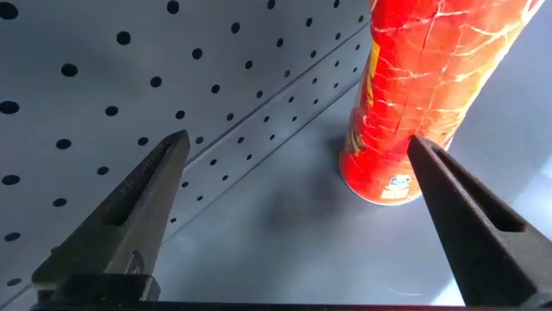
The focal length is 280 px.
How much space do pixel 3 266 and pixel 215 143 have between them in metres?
0.126

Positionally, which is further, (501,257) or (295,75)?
(295,75)

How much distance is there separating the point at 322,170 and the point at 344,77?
0.084m

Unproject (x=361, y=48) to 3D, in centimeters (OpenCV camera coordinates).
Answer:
(7.2, -9.1, 23.2)

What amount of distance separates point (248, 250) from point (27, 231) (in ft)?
0.403

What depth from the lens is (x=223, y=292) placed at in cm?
18.3

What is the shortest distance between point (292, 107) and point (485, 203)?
0.489 ft

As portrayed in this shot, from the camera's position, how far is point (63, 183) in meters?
0.135

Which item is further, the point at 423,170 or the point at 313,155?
the point at 313,155

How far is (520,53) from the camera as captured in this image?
10.61 inches

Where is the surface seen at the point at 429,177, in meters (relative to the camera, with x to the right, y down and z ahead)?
(0.060, 0.007, 0.109)

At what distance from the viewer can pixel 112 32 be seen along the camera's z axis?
0.111 meters

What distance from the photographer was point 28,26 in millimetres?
94

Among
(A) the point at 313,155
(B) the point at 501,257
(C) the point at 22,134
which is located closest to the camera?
(B) the point at 501,257

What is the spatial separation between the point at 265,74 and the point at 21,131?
12.5 cm

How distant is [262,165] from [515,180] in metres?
0.187

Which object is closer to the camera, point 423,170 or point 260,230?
point 423,170

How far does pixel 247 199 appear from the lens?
21.6 centimetres

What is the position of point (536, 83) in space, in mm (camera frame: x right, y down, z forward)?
(232, -67, 247)

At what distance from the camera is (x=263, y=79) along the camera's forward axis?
0.180 meters

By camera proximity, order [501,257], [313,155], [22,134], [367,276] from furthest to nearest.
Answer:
1. [313,155]
2. [367,276]
3. [22,134]
4. [501,257]

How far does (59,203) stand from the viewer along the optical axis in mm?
140

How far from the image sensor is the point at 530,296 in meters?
0.064
